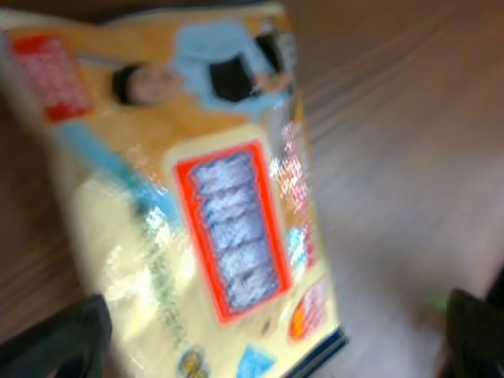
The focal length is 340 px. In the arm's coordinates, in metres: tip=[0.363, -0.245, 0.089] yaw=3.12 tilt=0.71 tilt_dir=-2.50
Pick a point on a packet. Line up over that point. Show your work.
Packet: at (205, 200)
Spot straight below the gripper: (188, 258)
Offset right in the picture ≈ 0.006 m
Offset up in the picture ≈ 0.027 m
Picture right, in the arm's axes = (cos(yaw), sin(yaw)) = (cos(3.12), sin(3.12)) = (-1.000, 0.022)
Picture up, in the arm's axes = (-sin(yaw), cos(yaw)) = (-0.022, -1.000)
Move = offset right × picture right + offset up × picture up = 0.006 × (-1.000, 0.022) + 0.027 × (-0.022, -1.000) = (-0.007, -0.027) m
Target = tip + move = (0.363, -0.245) + (-0.007, -0.027) = (0.356, -0.272) m
Length of the move = √((-0.007)² + (-0.027)²) = 0.028 m
Lined up already (within 0.02 m)? 0.028 ≥ 0.02, so no
